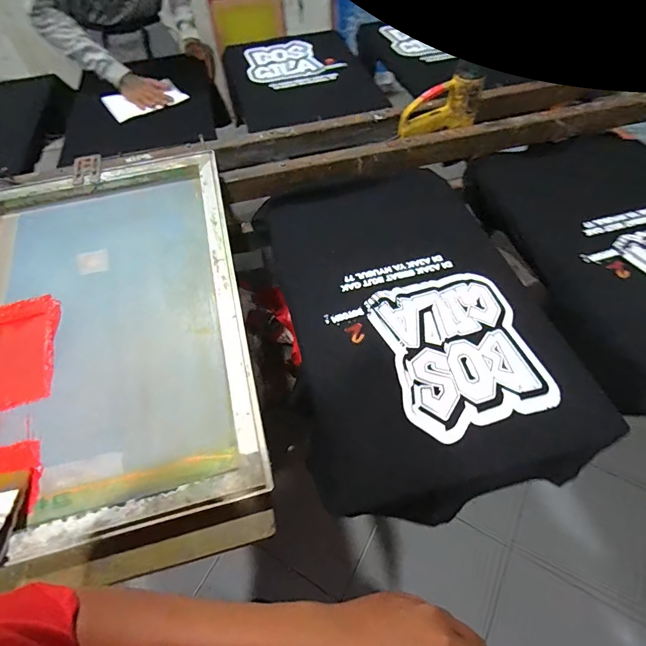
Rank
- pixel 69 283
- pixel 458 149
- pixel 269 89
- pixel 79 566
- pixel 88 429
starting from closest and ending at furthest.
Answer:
pixel 79 566
pixel 88 429
pixel 69 283
pixel 458 149
pixel 269 89

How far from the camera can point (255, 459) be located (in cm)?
49.3

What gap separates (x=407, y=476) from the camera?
20.46 inches

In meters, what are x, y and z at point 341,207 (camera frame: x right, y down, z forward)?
(0.041, -0.252, 0.832)

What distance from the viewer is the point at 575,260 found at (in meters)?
0.701

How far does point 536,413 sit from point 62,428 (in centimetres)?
67.0

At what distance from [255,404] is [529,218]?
0.658m

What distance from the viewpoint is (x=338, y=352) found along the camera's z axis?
627 millimetres

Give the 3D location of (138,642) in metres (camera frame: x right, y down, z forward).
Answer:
(-0.129, 0.223, 0.267)

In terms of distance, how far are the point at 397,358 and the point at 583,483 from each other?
1.221 metres

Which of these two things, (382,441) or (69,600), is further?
(382,441)

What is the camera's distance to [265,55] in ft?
4.067

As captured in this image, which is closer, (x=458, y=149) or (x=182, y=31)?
(x=458, y=149)

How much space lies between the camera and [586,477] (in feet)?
4.470

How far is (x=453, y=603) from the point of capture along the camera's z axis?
1206mm

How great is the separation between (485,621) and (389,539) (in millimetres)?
346

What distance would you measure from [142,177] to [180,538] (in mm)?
643

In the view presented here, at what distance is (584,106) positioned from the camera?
3.015ft

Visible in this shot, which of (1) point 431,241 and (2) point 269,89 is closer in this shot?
(1) point 431,241

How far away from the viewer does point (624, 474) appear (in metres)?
1.318

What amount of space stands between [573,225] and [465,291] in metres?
0.290

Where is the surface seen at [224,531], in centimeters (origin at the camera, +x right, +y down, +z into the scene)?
(-12.1, 25.6, 47.1)

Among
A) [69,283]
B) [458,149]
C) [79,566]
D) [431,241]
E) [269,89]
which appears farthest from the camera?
[269,89]
